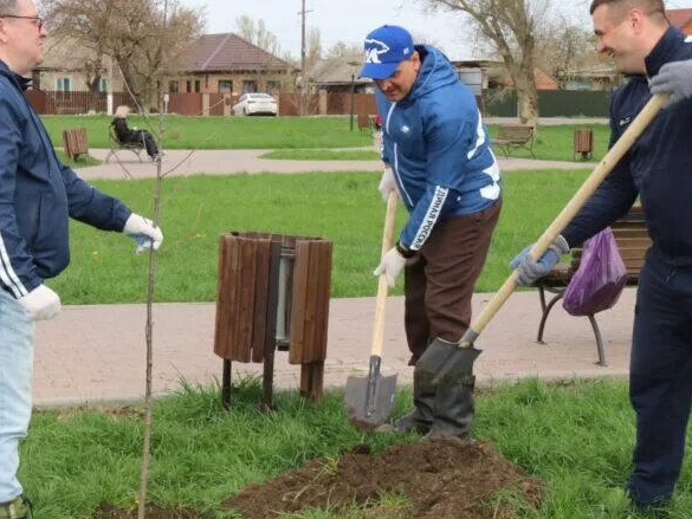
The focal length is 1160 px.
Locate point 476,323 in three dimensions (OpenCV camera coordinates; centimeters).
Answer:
(48, 23, 425)

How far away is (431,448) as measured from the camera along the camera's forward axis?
4.48 meters

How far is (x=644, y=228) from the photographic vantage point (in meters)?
6.78

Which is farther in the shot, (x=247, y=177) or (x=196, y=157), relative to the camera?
(x=196, y=157)

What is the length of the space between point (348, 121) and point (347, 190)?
1457 inches

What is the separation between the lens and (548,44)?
60.1 metres

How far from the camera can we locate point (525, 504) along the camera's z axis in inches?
161

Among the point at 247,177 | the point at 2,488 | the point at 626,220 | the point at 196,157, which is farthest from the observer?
the point at 196,157

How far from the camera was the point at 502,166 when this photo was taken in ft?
77.1

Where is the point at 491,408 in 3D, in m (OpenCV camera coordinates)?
(0.68, 0.69, 5.41)

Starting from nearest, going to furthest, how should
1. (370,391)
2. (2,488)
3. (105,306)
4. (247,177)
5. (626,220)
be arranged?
(2,488) < (370,391) < (626,220) < (105,306) < (247,177)

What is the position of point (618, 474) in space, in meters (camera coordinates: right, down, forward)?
(1.06, 0.84, 4.50)

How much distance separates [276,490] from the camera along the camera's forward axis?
431 cm

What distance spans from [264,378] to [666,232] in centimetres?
226

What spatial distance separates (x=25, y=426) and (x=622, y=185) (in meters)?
2.25

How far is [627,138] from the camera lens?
3.69 metres

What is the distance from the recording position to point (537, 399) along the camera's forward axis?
5.62 m

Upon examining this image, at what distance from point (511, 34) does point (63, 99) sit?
3009 cm

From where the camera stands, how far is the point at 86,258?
1033 cm

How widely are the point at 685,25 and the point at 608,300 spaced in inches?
1998

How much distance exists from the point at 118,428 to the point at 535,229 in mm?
7744

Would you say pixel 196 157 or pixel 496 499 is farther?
pixel 196 157
